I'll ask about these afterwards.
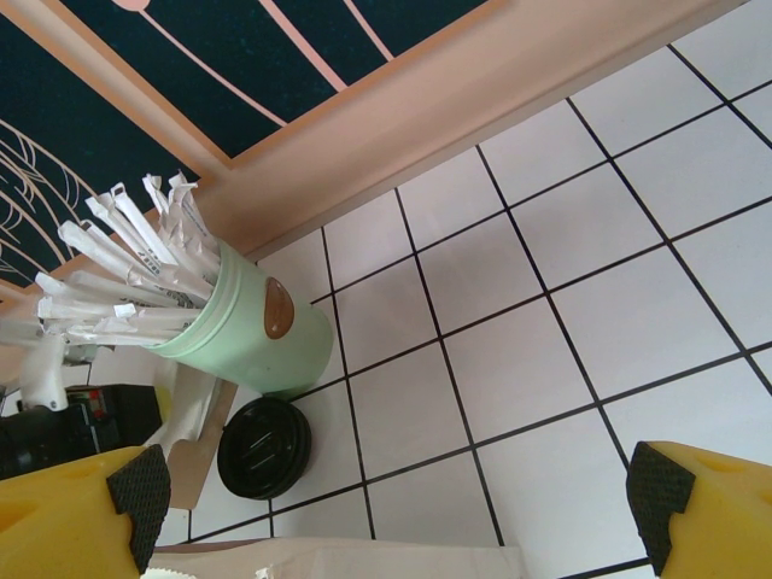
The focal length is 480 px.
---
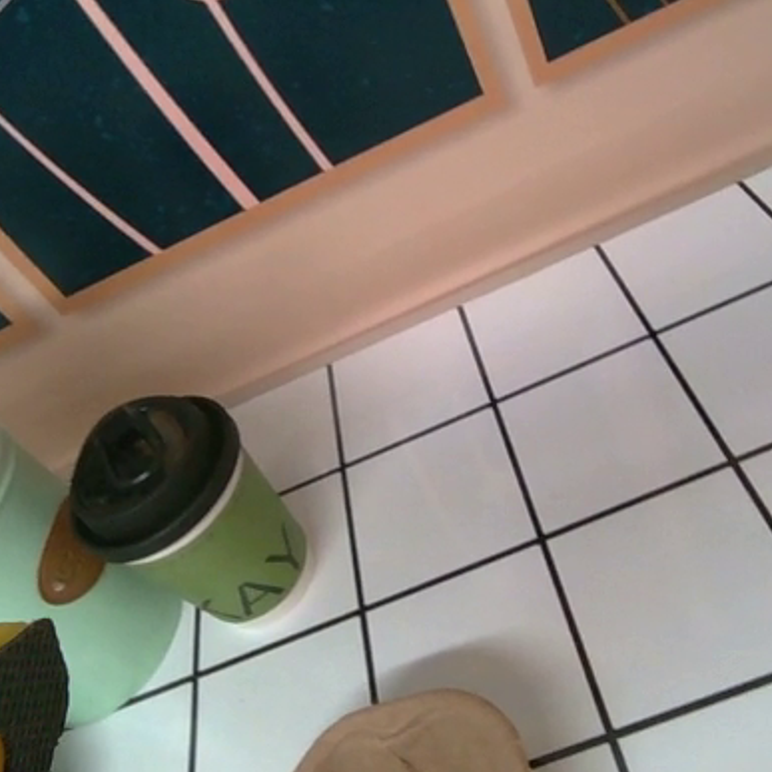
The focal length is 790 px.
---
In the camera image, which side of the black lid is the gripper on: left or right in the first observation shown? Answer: right
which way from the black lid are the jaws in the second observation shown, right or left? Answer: right
